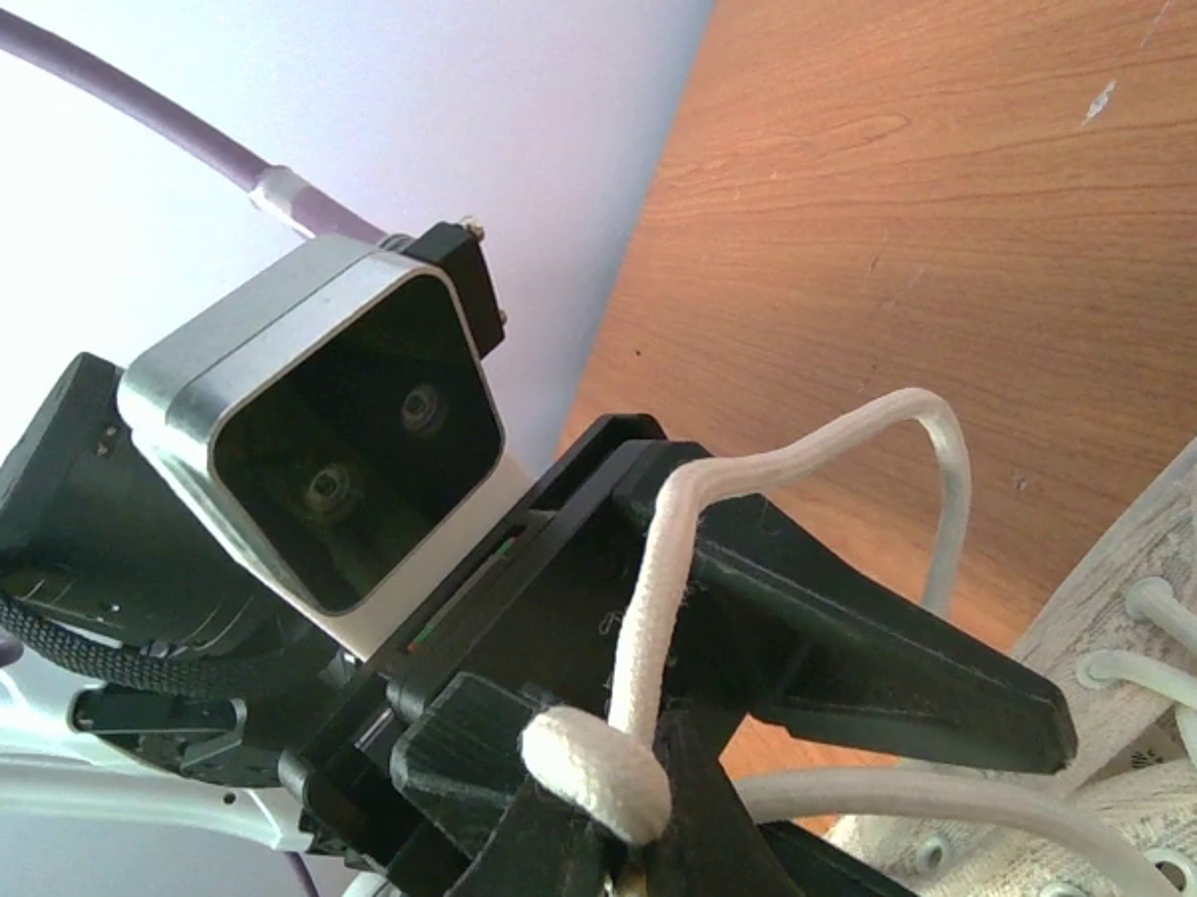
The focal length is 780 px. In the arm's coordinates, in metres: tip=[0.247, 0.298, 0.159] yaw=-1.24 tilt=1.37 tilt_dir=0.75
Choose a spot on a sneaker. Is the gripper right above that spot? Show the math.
Sneaker: pixel (1156, 770)
Where the gripper would land: (1123, 840)
Error right in the image ≈ 0.009 m
Error up in the image ≈ 0.010 m
Image right, in the arm's axes = (cos(yaw), sin(yaw)) = (cos(-1.24), sin(-1.24)) = (0.325, -0.946)
Image up, in the arm's axes = (-sin(yaw), cos(yaw)) = (0.946, 0.325)
Move = error right * image right + error up * image up = 0.009 * (0.325, -0.946) + 0.010 * (0.946, 0.325) = (0.012, -0.005) m
Goal = tip + move = (0.247, 0.298) + (0.012, -0.005) = (0.259, 0.293) m
Distance to move = sqrt(0.012^2 + (-0.005)^2) = 0.013 m
Lined up (within 0.02 m)? 0.013 < 0.02, so yes
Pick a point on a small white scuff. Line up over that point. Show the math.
Small white scuff: pixel (1102, 100)
Where the gripper would land: (1123, 840)
Error right in the image ≈ 0.046 m (measured parallel to the ground, though from here the point appears left of the landing spot)
Error up in the image ≈ 0.208 m
Image right, in the arm's axes = (cos(yaw), sin(yaw)) = (cos(-1.24), sin(-1.24)) = (0.325, -0.946)
Image up, in the arm's axes = (-sin(yaw), cos(yaw)) = (0.946, 0.325)
Move = error right * image right + error up * image up = 0.046 * (0.325, -0.946) + 0.208 * (0.946, 0.325) = (0.212, 0.024) m
Goal = tip + move = (0.247, 0.298) + (0.212, 0.024) = (0.459, 0.322) m
Distance to move = sqrt(0.212^2 + 0.024^2) = 0.213 m
Lined up to begin with (within 0.02 m)? 0.213 >= 0.02, so no
